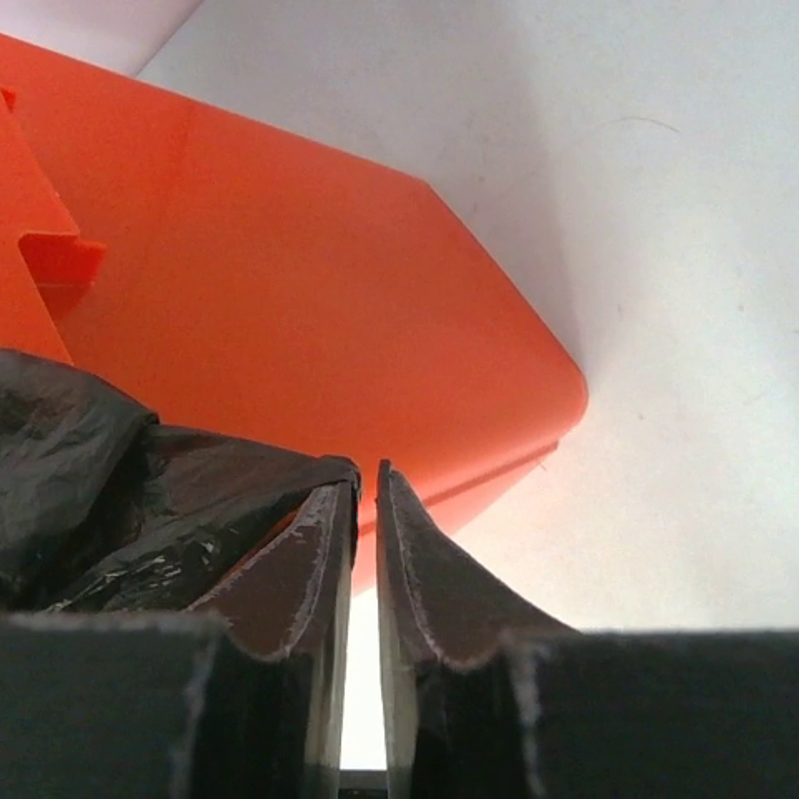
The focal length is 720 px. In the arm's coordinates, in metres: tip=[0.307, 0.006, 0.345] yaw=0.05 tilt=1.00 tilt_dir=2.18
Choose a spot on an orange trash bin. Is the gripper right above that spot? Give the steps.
Orange trash bin: at (155, 242)
Where the gripper would land: (739, 384)
Offset right in the picture ≈ -0.129 m
Offset up in the picture ≈ 0.063 m
Picture right, in the arm's axes = (cos(yaw), sin(yaw)) = (cos(0.05), sin(0.05)) = (0.999, 0.050)
Picture up, in the arm's axes = (-sin(yaw), cos(yaw)) = (-0.050, 0.999)
Move = offset right × picture right + offset up × picture up = -0.129 × (0.999, 0.050) + 0.063 × (-0.050, 0.999) = (-0.132, 0.056) m
Goal = tip + move = (0.307, 0.006) + (-0.132, 0.056) = (0.175, 0.062) m
Distance to move = √((-0.132)² + 0.056²) = 0.143 m
Lined up (within 0.02 m)? 0.143 ≥ 0.02, so no
